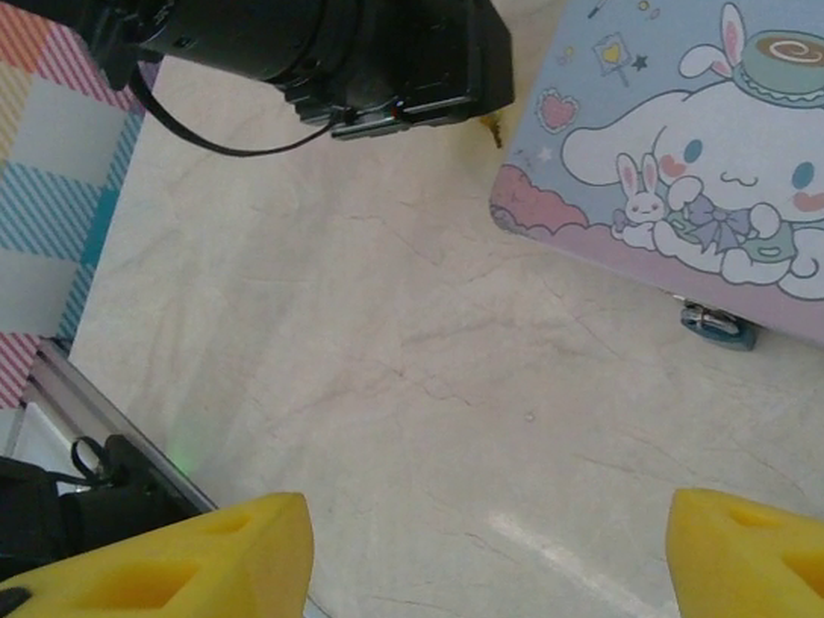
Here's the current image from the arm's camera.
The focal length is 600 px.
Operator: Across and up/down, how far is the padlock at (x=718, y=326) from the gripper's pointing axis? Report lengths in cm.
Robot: right 9.1 cm and down 3.9 cm
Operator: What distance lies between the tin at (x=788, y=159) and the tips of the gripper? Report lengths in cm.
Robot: 14.8 cm
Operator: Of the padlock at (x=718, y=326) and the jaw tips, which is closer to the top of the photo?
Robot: the padlock at (x=718, y=326)
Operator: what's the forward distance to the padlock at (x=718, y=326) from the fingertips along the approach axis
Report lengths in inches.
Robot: 5.3 in
